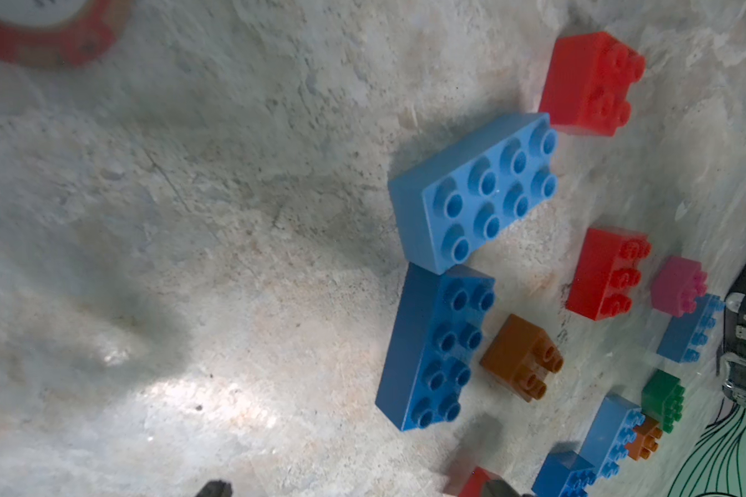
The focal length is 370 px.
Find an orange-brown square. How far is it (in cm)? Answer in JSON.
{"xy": [519, 354], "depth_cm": 19.2}
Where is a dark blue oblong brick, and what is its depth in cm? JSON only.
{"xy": [437, 345], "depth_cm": 14.3}
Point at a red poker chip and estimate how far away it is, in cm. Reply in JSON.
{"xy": [7, 0], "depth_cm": 7.1}
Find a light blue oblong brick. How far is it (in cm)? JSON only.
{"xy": [475, 184], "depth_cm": 12.6}
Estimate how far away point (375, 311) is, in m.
0.151
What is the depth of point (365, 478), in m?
0.183
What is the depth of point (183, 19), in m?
0.088
